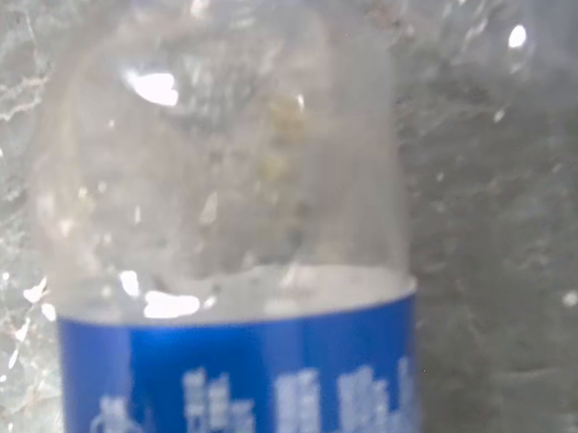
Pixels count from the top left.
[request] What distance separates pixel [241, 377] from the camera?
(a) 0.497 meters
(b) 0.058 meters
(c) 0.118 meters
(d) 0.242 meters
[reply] b
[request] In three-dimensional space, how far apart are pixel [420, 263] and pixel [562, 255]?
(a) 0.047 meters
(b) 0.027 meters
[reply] b
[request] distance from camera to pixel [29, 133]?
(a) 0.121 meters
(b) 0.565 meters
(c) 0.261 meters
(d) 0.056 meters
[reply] a
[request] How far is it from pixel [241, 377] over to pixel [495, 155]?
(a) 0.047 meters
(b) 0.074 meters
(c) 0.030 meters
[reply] b
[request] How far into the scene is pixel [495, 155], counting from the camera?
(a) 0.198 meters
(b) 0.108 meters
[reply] b
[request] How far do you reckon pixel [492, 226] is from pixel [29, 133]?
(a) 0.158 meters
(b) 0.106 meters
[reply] b
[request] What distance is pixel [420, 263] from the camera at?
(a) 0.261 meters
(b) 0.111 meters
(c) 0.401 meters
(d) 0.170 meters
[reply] b
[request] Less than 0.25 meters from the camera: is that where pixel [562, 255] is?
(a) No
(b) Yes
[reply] b
